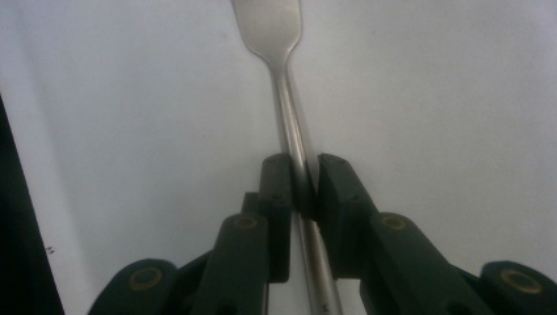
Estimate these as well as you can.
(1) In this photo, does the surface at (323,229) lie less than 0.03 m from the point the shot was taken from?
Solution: no
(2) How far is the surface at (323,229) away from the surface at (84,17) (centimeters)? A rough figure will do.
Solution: 12 cm
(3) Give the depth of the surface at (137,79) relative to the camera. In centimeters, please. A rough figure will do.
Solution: 11 cm
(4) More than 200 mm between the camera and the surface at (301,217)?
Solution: no
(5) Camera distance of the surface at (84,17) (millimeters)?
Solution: 107 mm
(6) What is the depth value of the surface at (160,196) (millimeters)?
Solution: 111 mm
